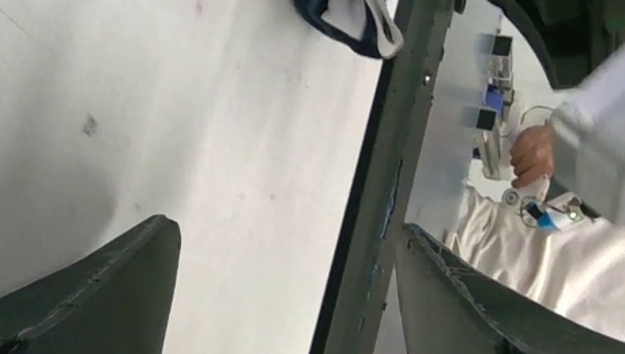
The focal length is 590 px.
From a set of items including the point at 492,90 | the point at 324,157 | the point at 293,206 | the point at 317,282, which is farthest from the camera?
the point at 492,90

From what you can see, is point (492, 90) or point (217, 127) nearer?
point (217, 127)

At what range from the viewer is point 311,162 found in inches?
11.06

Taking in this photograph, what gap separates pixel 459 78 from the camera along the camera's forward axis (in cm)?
65.3

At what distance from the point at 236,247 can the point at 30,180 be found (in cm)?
10.7

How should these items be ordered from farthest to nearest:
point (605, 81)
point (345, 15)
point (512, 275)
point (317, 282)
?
1. point (512, 275)
2. point (317, 282)
3. point (345, 15)
4. point (605, 81)

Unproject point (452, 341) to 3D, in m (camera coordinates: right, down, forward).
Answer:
(0.021, 0.025, 0.090)

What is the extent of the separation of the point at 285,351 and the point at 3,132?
0.213m

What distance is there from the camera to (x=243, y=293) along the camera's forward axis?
23.9 cm

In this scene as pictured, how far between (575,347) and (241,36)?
153 millimetres

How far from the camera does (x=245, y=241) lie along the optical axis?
232mm

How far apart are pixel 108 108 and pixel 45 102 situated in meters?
0.020

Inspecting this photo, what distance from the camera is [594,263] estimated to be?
44.62 inches

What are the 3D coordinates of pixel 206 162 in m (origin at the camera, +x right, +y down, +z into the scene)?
(-0.035, -0.005, 0.192)

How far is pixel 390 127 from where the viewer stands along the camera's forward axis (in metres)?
0.407

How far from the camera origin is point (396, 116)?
42.1 cm

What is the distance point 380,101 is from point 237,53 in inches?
7.88

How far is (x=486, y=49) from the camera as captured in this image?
83.9 centimetres

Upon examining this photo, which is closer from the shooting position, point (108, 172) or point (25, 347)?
point (25, 347)

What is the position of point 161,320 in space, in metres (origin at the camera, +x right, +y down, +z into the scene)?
(-0.034, 0.033, 0.134)

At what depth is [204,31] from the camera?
0.577ft

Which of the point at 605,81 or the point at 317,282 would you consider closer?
the point at 605,81

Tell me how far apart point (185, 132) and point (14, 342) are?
0.111m
